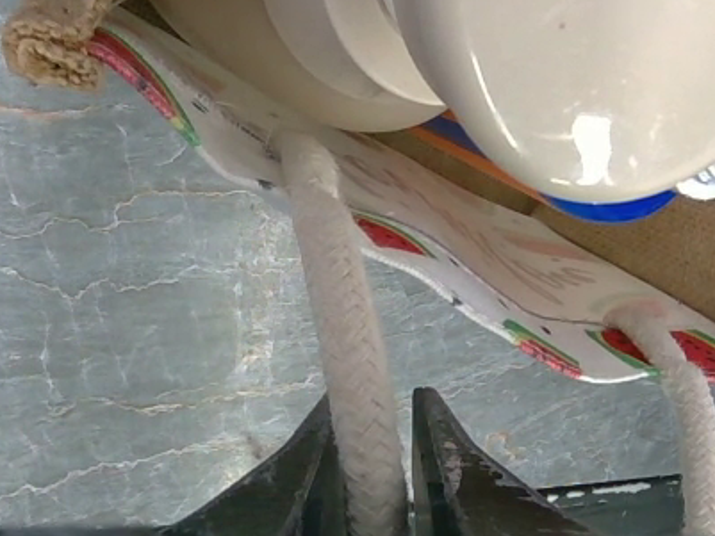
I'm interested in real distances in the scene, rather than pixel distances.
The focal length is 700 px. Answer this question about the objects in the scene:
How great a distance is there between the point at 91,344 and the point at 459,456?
0.21 metres

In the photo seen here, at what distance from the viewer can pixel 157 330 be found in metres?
0.28

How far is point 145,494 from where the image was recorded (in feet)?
1.01

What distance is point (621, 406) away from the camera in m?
0.40

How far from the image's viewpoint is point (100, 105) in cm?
24.5

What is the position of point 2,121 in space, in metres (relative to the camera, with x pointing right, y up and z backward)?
(-0.117, 0.048, -0.236)

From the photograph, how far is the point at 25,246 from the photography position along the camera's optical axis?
9.95 inches

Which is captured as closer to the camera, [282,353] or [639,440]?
[282,353]

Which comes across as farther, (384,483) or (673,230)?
(673,230)

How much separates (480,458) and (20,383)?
0.23m

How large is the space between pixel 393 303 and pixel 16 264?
15.2 cm

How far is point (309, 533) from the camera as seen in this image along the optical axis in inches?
2.98

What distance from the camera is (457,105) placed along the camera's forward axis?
2.69 inches

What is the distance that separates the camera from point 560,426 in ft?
1.26

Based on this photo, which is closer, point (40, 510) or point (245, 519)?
point (245, 519)

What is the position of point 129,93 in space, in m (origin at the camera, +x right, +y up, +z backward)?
(-0.079, 0.060, -0.247)

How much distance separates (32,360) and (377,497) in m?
0.22
